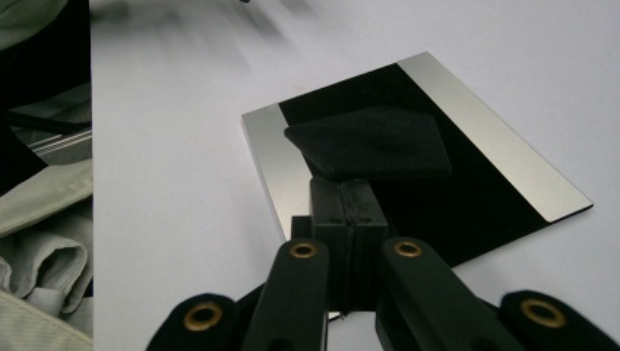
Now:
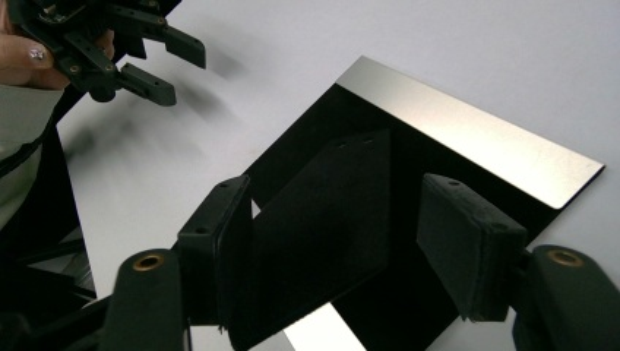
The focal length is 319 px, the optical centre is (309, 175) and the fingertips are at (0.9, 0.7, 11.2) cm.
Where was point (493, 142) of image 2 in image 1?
[515, 158]
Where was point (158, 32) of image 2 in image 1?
out of view
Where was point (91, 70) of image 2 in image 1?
out of view
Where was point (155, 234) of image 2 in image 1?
[174, 120]
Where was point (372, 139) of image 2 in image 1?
[418, 116]
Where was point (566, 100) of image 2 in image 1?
[581, 150]
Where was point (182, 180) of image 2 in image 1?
[219, 85]
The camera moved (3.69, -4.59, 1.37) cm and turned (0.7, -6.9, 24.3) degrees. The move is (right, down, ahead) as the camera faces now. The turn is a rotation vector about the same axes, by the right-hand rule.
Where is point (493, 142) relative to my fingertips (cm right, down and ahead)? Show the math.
Same point in image 1: (515, 158)
Lens distortion: small
With the camera's turn undone = (515, 158) rotated by (-0.7, 6.9, -24.3) degrees = (545, 62)
Shift in y = 62 − 142 = -80 px
Pixels from centre = 62 − 175 = -113 px
Depth = (focal length × move down − pixels from centre × move ahead) ÷ shift = (319 × (-4.59) − (-113) × 1.37) ÷ (-80) = (-1464.21 − (-154.81)) ÷ (-80) = -1309.4 ÷ (-80) = 16.4 cm
Right of the camera = (x − centre x) × depth ÷ focal length = (493 − 309) × 16.4 ÷ 319 = 9.5 cm
Down from the camera = (y − centre y) × depth ÷ focal length = (142 − 175) × 16.4 ÷ 319 = -1.7 cm
Offset = (right, down, depth) − fingertips = (9.5, -1.7, 16.4) − (0.9, 0.7, 11.2) = (8.6, -2.4, 5.2) cm
Between the fingers? no
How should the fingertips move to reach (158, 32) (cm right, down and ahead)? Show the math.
Same point in image 1: out of view, so can't triangulate
Estimated depth ≈ 27.2 cm
Right of the camera ≈ -13.0 cm
Down from the camera ≈ -12.3 cm
Offset = (right, down, depth) − fingertips = (-13.0, -12.3, 27.2) − (0.9, 0.7, 11.2) = (-13.9, -13.0, 16.0) cm
Between the fingers? no
